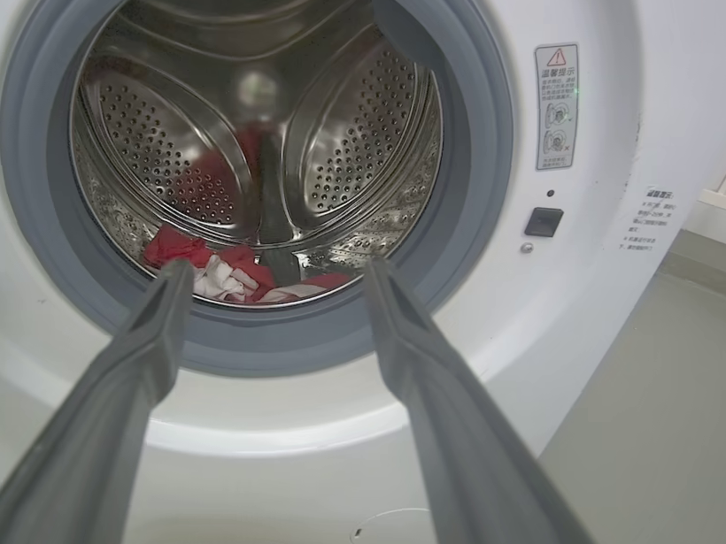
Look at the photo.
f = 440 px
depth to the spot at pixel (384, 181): 730 millimetres
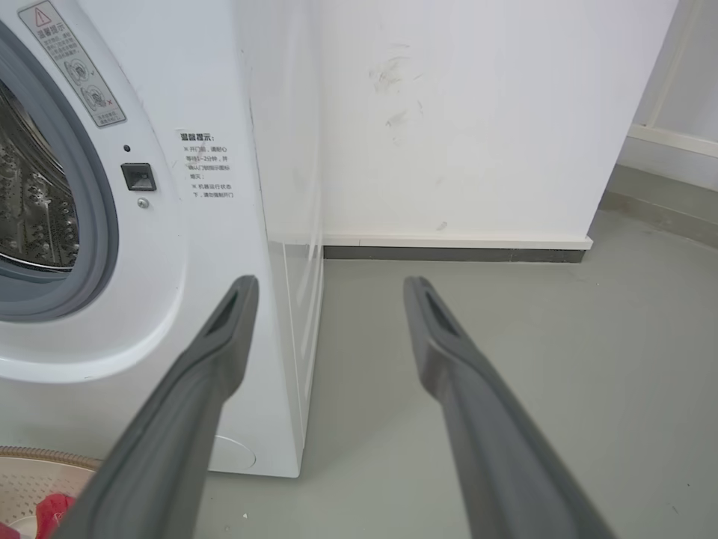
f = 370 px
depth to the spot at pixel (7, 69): 223 millimetres
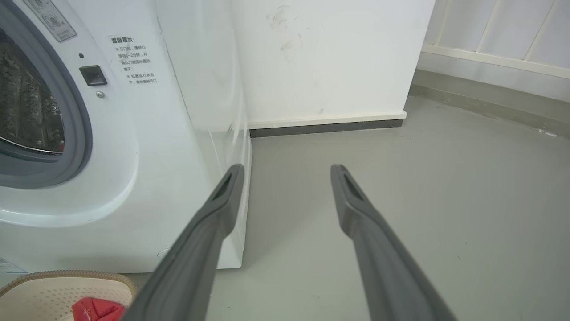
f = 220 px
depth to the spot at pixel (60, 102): 262 millimetres
